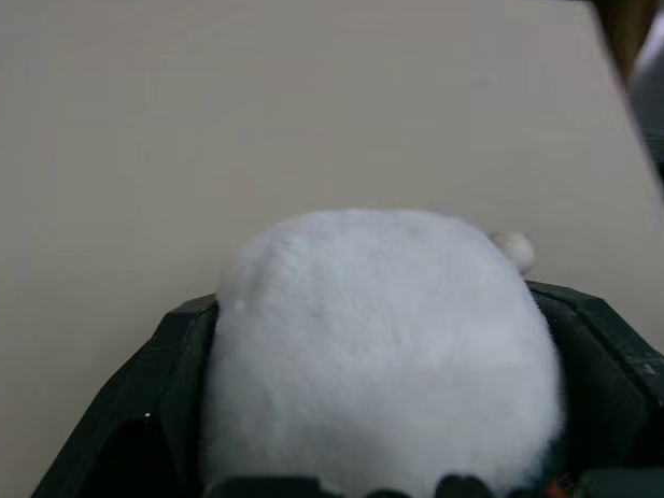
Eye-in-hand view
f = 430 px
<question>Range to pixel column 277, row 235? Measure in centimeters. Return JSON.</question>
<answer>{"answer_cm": 8.0}</answer>
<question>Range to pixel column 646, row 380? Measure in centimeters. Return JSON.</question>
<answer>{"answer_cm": 6.1}</answer>
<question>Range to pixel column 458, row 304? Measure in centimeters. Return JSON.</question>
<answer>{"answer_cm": 7.0}</answer>
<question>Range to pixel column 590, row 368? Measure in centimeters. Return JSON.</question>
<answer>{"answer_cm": 7.0}</answer>
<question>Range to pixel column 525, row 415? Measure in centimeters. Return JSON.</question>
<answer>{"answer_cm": 6.5}</answer>
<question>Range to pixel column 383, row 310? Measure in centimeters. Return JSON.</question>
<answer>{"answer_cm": 6.8}</answer>
